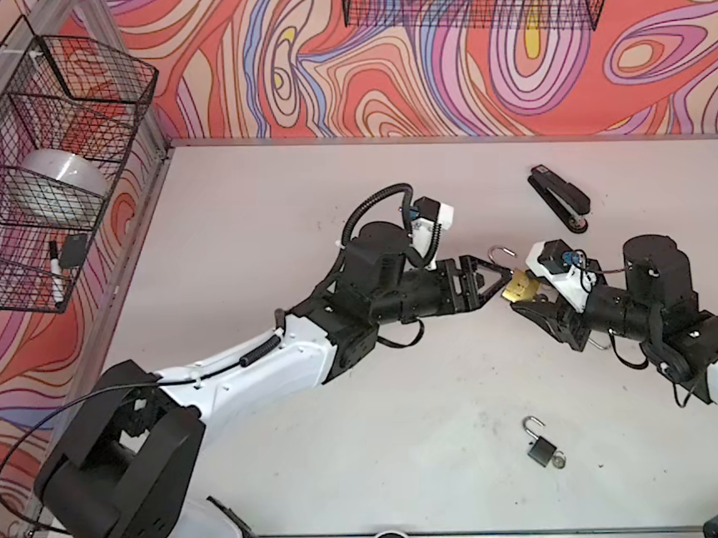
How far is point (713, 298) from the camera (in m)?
1.013
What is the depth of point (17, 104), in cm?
76.9
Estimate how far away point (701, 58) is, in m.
1.161
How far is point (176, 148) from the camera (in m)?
1.249
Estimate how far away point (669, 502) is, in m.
0.825
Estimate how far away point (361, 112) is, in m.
1.232
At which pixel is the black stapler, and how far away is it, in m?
(572, 205), 1.084 m
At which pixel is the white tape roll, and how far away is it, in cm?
(67, 186), 70.8 cm
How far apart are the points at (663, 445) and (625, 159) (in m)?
0.570
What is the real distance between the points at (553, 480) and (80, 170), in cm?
73.1
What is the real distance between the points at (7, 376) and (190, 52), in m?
0.606
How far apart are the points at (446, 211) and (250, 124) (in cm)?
63.4
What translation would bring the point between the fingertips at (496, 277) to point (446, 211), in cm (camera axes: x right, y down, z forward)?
-6.7, -8.7, -2.6
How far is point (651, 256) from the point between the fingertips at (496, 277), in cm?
21.5
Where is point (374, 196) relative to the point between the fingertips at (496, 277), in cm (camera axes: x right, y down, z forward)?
-14.6, -10.6, -16.9
